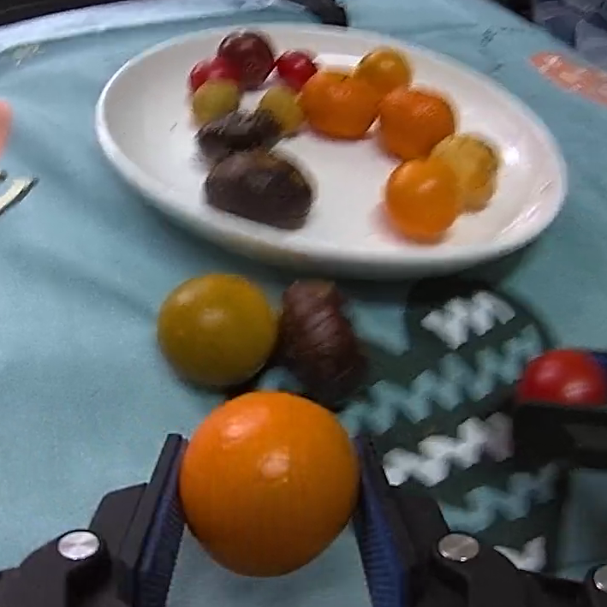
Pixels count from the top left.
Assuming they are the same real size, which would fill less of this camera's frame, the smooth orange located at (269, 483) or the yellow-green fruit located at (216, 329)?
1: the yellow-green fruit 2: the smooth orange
1
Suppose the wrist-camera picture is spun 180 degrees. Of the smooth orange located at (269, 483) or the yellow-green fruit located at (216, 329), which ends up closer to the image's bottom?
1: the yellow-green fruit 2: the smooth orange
1
